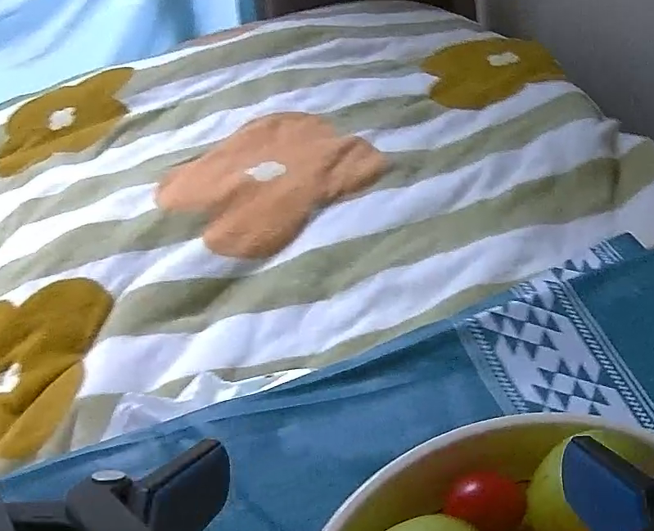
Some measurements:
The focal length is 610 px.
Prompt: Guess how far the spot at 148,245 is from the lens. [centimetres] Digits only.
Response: 70.8

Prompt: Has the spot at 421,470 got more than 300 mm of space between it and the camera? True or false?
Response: false

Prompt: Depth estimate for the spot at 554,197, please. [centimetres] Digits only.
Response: 65.9

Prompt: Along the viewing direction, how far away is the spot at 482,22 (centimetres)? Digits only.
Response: 131.6

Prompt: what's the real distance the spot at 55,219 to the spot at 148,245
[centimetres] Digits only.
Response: 18.2

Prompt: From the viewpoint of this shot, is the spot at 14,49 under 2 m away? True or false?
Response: true

